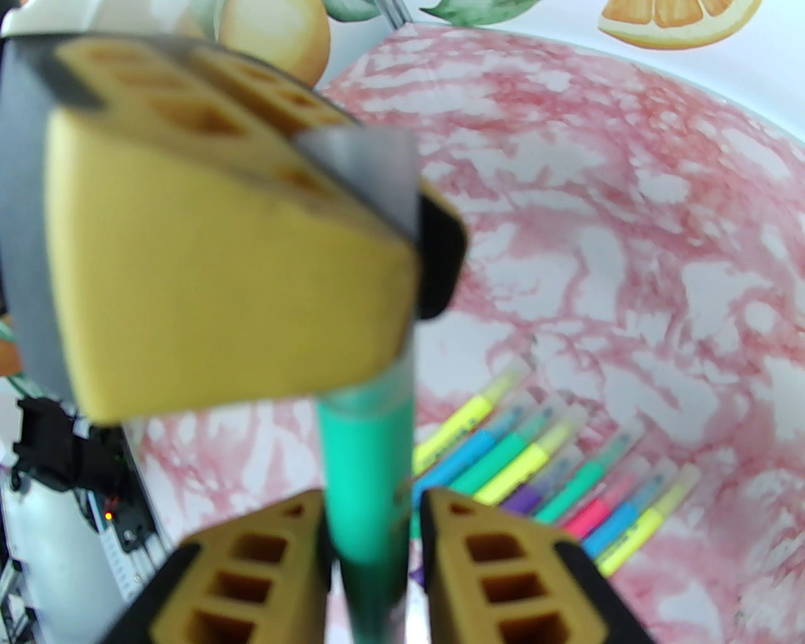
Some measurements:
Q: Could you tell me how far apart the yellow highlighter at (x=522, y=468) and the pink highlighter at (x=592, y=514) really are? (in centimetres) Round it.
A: 5
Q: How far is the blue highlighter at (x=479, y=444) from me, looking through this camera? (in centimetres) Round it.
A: 24
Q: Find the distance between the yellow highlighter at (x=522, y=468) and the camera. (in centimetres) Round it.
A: 22
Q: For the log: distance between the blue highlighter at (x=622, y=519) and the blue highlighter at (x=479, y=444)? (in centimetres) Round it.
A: 10
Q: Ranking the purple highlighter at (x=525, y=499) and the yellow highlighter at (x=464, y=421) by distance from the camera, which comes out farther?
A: yellow highlighter
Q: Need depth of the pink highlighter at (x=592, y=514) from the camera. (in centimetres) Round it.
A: 19
